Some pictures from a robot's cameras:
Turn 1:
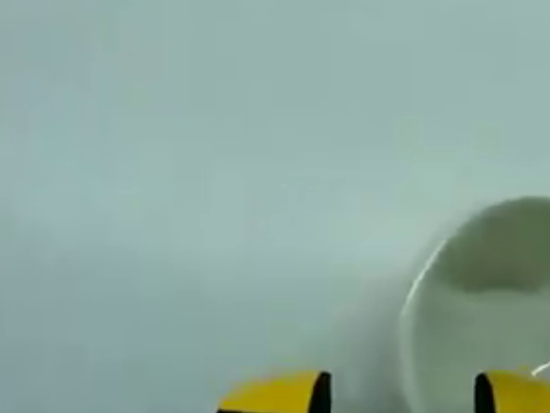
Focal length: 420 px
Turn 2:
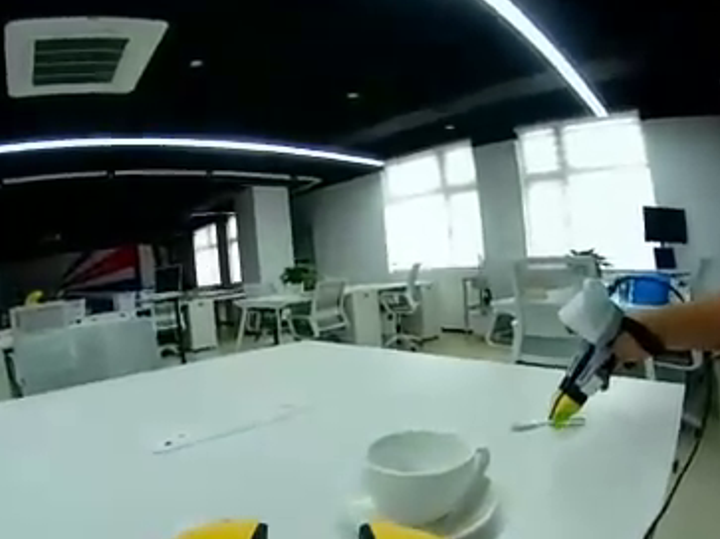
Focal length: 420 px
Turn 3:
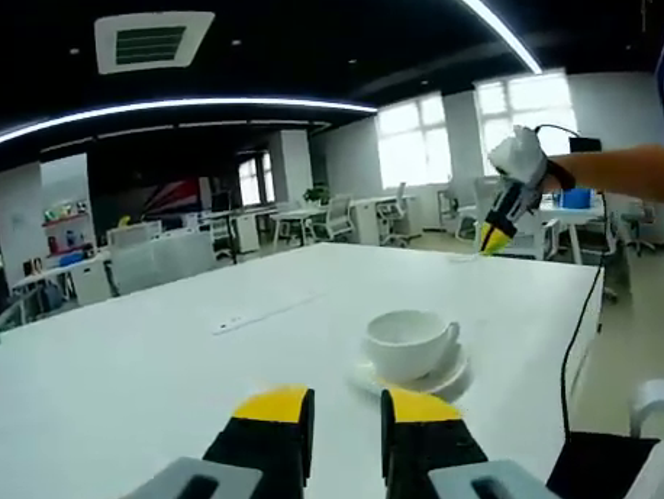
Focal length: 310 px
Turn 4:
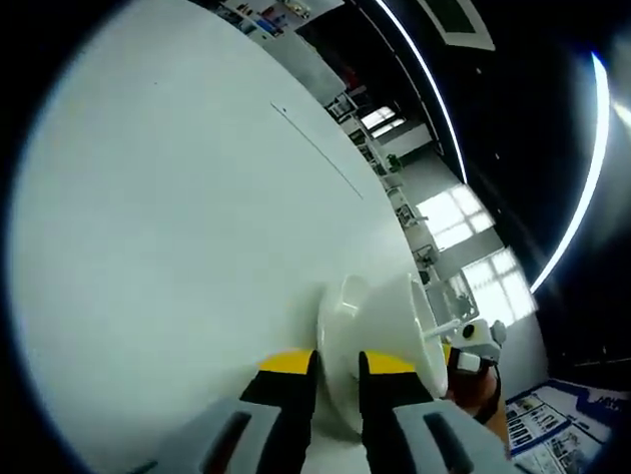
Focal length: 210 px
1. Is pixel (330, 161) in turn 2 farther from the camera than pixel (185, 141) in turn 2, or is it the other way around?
pixel (330, 161) in turn 2
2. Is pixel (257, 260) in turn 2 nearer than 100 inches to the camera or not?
no
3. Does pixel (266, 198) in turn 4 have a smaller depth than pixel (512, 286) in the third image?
yes
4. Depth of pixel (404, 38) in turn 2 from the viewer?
111 inches
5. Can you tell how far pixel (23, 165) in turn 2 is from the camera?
136 inches
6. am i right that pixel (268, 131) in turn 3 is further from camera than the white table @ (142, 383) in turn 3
yes
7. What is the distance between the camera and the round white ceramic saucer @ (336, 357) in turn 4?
5 inches
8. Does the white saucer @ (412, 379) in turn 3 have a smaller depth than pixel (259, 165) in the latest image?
no
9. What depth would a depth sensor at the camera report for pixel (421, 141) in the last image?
204 inches
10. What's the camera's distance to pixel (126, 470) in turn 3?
8 inches
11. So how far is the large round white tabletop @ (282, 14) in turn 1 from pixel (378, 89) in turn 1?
3 inches
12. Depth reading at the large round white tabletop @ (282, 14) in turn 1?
9 inches
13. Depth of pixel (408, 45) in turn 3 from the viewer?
117 inches
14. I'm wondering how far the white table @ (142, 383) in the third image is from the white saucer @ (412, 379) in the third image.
16 inches
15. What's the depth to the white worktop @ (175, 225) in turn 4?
4 inches
